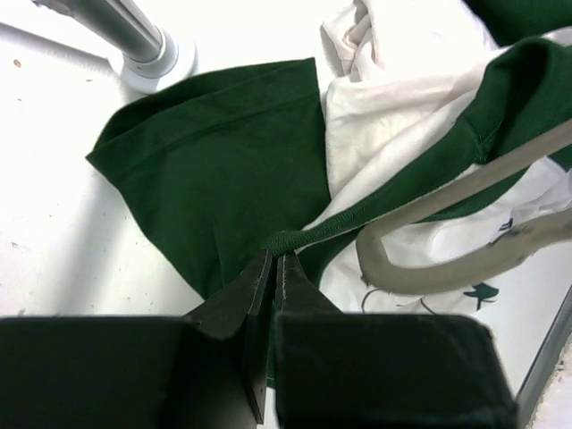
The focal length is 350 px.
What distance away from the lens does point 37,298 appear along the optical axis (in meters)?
0.26

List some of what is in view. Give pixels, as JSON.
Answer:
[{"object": "hanger", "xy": [429, 281]}]

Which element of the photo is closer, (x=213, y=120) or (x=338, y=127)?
(x=338, y=127)

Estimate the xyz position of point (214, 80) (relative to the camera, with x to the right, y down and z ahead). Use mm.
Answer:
(-48, -90, 225)

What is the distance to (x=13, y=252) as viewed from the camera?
0.835 feet

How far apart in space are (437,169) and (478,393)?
0.15m

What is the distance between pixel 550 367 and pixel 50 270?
445mm

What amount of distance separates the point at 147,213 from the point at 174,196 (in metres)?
0.02

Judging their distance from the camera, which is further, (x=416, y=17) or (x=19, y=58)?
(x=19, y=58)

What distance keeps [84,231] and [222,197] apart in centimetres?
10.9

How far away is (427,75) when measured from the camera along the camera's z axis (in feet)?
0.64

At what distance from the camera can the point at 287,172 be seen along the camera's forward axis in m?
0.25

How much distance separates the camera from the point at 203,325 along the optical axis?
0.07m

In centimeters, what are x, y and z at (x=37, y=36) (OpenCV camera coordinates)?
(-16.9, -12.4, 23.3)

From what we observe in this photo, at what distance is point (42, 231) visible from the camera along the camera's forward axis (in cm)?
25.5

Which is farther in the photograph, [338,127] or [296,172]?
[296,172]

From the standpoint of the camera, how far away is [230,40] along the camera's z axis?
249mm

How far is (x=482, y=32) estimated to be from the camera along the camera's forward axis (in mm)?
205
